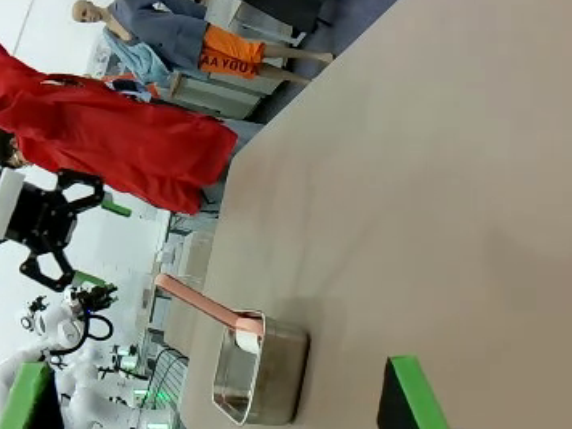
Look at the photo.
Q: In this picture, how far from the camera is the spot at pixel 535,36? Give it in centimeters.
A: 36.0cm
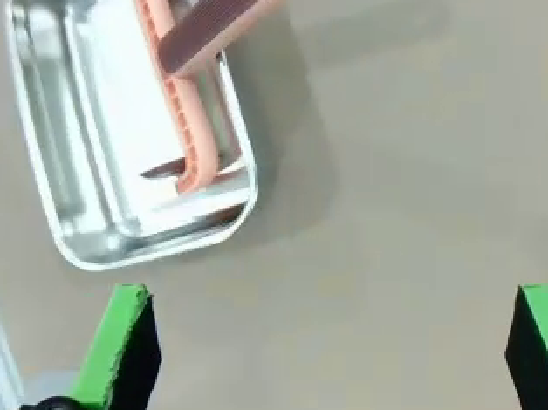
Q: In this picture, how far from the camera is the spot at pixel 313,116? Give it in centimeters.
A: 35.5cm
